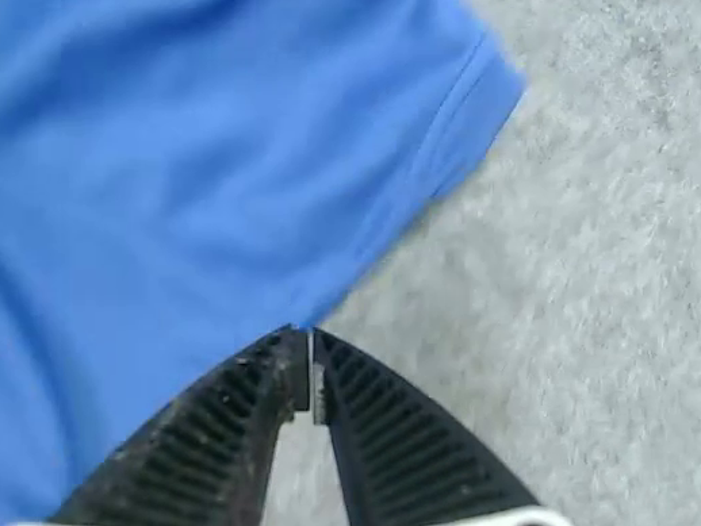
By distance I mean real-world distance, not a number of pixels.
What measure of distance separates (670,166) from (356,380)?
0.769 ft

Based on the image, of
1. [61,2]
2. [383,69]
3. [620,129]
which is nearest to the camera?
[61,2]

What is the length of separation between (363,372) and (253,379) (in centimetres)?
2.0

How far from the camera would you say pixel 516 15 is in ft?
0.799

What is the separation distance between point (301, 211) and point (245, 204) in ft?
0.065

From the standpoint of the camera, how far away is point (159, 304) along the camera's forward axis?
20.0cm

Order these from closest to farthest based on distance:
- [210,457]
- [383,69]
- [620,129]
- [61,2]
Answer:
[210,457] → [61,2] → [383,69] → [620,129]

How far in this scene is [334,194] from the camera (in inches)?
8.67

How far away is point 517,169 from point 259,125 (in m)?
0.107

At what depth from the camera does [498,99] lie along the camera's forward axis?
0.243 metres

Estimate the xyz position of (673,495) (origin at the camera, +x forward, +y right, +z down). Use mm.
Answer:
(304, 159, 115)

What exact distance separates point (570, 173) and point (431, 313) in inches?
3.42

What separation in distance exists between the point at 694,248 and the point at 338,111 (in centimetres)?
19.2

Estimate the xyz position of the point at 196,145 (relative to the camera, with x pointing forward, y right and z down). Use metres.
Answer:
(0.202, -0.050, -0.039)

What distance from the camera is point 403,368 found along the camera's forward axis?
237 millimetres

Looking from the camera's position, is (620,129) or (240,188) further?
(620,129)

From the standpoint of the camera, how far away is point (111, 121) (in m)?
0.193

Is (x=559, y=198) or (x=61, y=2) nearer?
(x=61, y=2)

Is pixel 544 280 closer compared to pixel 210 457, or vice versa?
pixel 210 457

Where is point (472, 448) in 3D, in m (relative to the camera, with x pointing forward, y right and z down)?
(0.095, 0.019, 0.029)

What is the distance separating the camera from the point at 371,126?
0.733 ft

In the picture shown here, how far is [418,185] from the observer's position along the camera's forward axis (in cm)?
23.3

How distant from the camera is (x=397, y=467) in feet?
0.302
